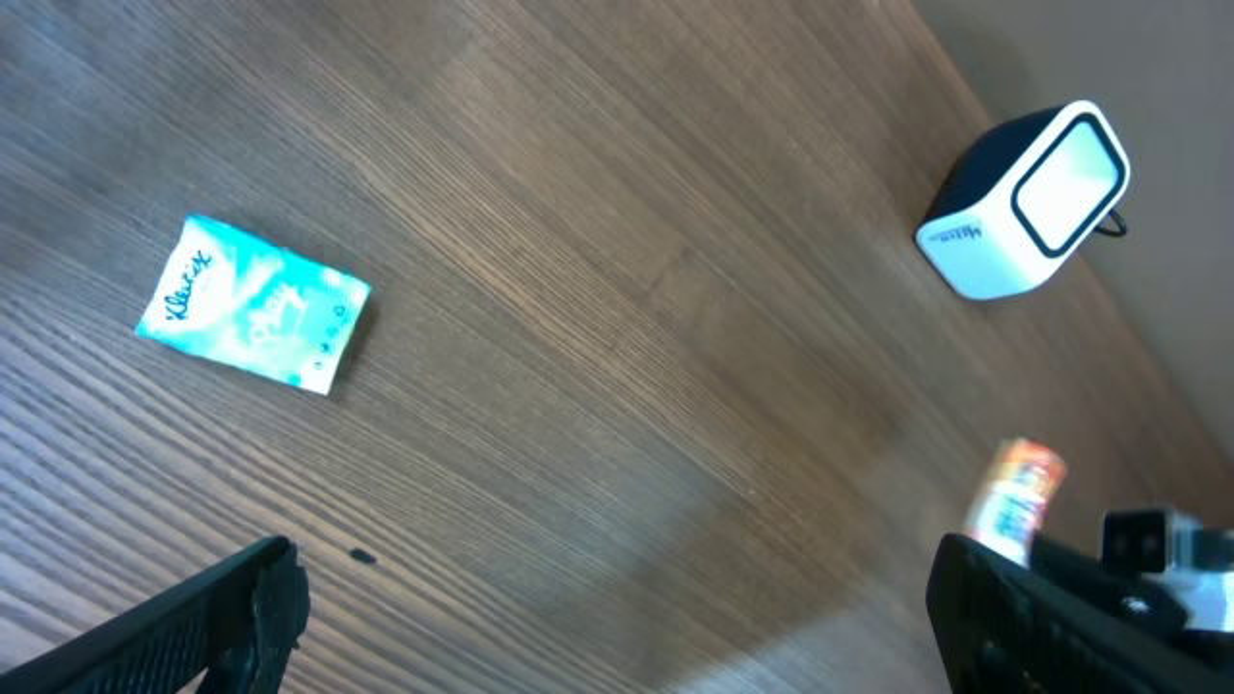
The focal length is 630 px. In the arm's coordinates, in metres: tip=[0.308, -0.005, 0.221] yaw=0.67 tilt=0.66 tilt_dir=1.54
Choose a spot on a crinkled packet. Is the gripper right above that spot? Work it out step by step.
Crinkled packet: at (255, 309)
Where the gripper would land: (401, 426)
Offset right in the image ≈ -0.062 m
Offset up in the image ≈ 0.053 m
Image right, in the arm's axes = (cos(yaw), sin(yaw)) = (cos(0.67), sin(0.67)) = (0.784, 0.621)
Image up, in the arm's axes = (-sin(yaw), cos(yaw)) = (-0.621, 0.784)
Move = offset right × image right + offset up × image up = -0.062 × (0.784, 0.621) + 0.053 × (-0.621, 0.784) = (-0.082, 0.003) m
Target = tip + move = (0.308, -0.005) + (-0.082, 0.003) = (0.226, -0.002) m
Length of the move = √((-0.082)² + 0.003²) = 0.082 m
Lined up (within 0.02 m)? 0.082 ≥ 0.02, so no
